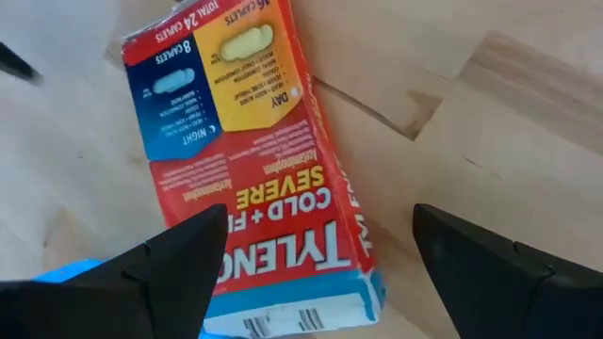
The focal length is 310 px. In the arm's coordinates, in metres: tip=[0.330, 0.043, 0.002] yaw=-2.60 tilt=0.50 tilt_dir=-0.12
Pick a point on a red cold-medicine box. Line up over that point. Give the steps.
Red cold-medicine box: pixel (254, 161)
Going straight down, the gripper lands at: (329, 222)
Offset right in the picture ≈ -0.026 m
Offset up in the picture ≈ 0.021 m
Picture right, in the arm's axes = (cos(yaw), sin(yaw)) = (cos(-2.60), sin(-2.60)) = (-0.857, -0.516)
Picture up, in the arm's axes = (-sin(yaw), cos(yaw)) = (0.516, -0.857)
Move = offset right × picture right + offset up × picture up = -0.026 × (-0.857, -0.516) + 0.021 × (0.516, -0.857) = (0.033, -0.005) m
Target = tip + move = (0.330, 0.043) + (0.033, -0.005) = (0.363, 0.038) m
Length of the move = √(0.033² + (-0.005)²) = 0.033 m
Lined up already (within 0.02 m)? 0.033 ≥ 0.02, so no
